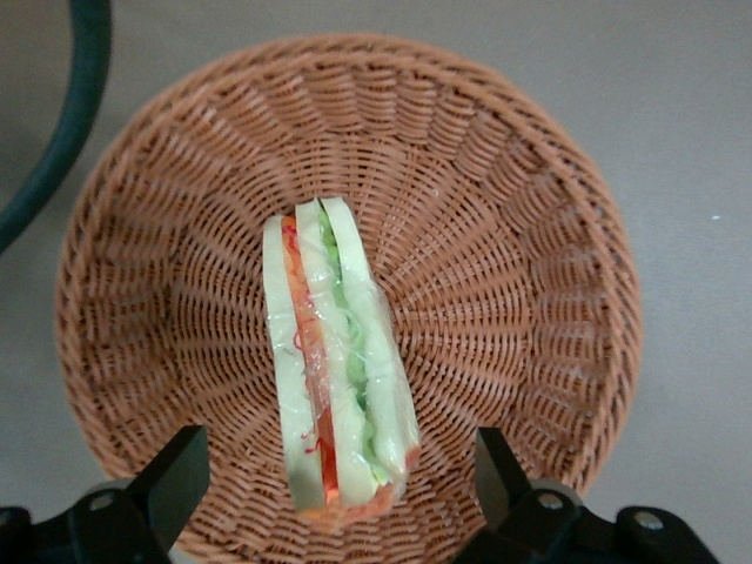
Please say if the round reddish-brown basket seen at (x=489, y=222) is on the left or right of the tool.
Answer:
Right
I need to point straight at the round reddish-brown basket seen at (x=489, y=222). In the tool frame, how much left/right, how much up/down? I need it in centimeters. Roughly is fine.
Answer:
Right: 7 cm, then up: 7 cm
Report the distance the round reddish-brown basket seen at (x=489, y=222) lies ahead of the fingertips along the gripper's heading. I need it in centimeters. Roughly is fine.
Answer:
10 cm
